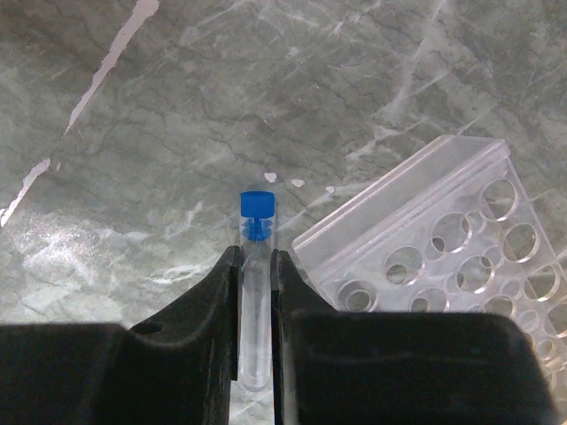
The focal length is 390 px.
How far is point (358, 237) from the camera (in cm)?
15.5
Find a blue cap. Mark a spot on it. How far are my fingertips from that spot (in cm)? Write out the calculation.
Where the fingertips would meet: at (260, 259), depth ≈ 14.9 cm
Blue cap: at (256, 199), depth ≈ 14.4 cm
Forward = object depth - fingertip depth = 14.4 - 14.9 = -0.5 cm
Right of the fingertips ≈ -0.1 cm
Down from the fingertips ≈ -2.3 cm
Total distance = sqrt(forward^2 + right^2 + down^2) = sqrt((-0.5)^2 + (-0.1)^2 + (-2.3)^2) = 2.4 cm
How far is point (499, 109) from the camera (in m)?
0.153
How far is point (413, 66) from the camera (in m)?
0.145
